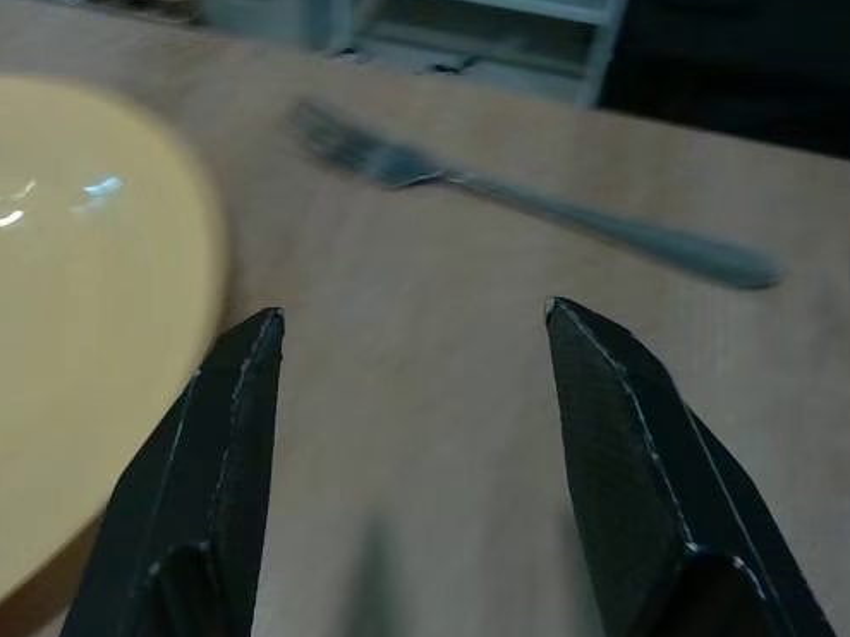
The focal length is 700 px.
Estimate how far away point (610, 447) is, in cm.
8.4
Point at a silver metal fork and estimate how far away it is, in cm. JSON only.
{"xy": [526, 198], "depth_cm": 24.7}
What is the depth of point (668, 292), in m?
0.220
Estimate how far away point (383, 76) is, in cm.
30.0
